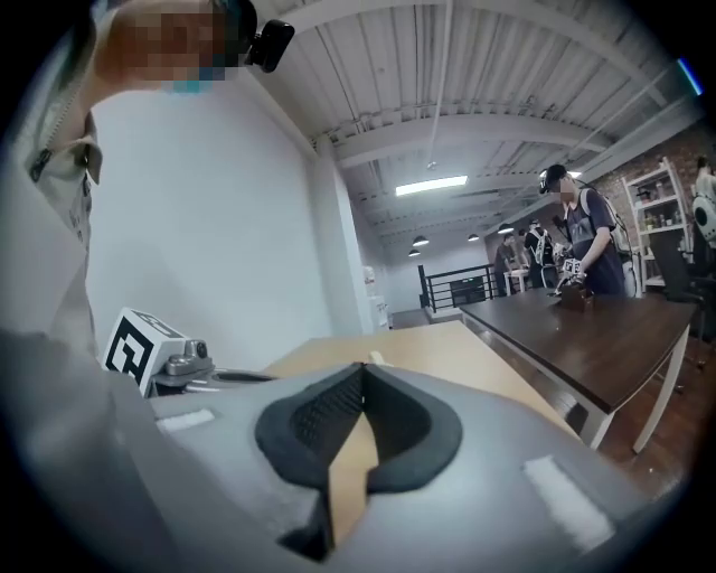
Prompt: What's the z-distance of the surface at (x=425, y=350) from the camera in metres? Roughly is fine.
Response: 0.7

Prompt: what is distance of the surface at (x=507, y=273) to the camera
Measure in metres. Roughly is fine.
Response: 2.7

Prompt: Determine the additional camera distance of the surface at (x=425, y=244) over the surface at (x=300, y=272). Measure in metres. Roughly is fine.
Response: 3.9

Prompt: Estimate how far the surface at (x=300, y=272) lies from the surface at (x=434, y=346) in the physical scene. Measure in metres. Roughly is fine.
Response: 1.0

Prompt: Which is nearer to us in this shot, the surface at (x=434, y=346) or the surface at (x=436, y=223)?
Response: surface at (x=434, y=346)

Prompt: What is the distance between the camera and the surface at (x=490, y=320) in metres? Roughly is fine.
Response: 0.8

